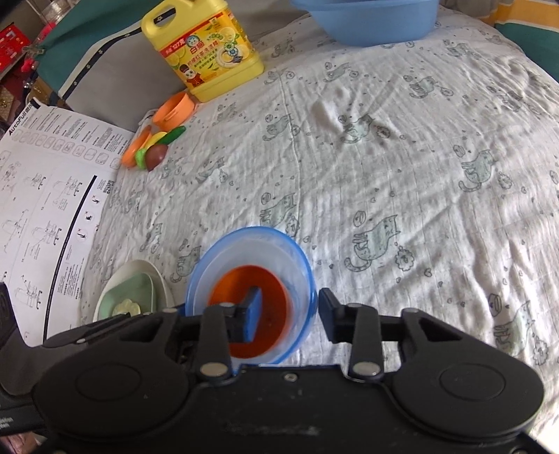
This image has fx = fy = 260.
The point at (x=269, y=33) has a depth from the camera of 424 millimetres.
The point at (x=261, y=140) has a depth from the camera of 310 millimetres.
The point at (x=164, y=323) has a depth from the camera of 78 millimetres.
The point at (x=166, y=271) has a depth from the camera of 273 millimetres.
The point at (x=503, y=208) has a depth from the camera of 150 millimetres.
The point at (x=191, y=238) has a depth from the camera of 278 millimetres.
